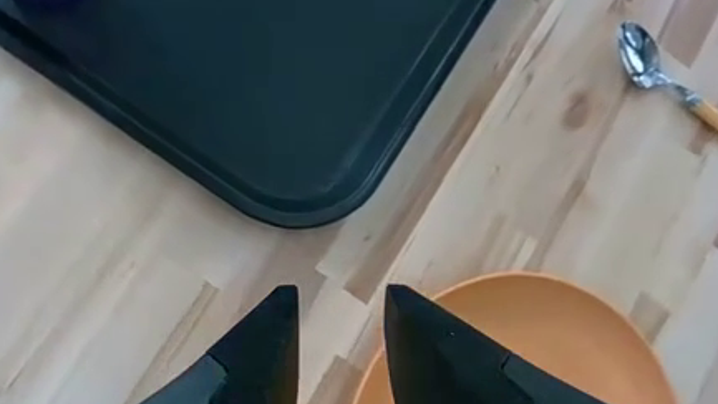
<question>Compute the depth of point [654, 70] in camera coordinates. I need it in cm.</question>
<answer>approximately 47.4 centimetres</answer>
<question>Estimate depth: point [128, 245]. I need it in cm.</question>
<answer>approximately 33.1 centimetres</answer>
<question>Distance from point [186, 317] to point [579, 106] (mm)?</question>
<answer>approximately 345 millimetres</answer>
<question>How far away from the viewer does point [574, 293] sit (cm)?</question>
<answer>approximately 39.5 centimetres</answer>
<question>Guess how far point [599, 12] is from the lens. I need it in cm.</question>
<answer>approximately 47.3 centimetres</answer>
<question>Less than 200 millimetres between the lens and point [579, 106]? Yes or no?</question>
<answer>no</answer>
